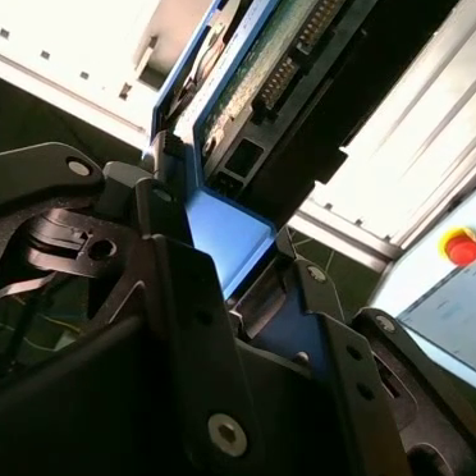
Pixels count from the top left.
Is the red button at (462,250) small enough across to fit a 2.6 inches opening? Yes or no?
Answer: yes
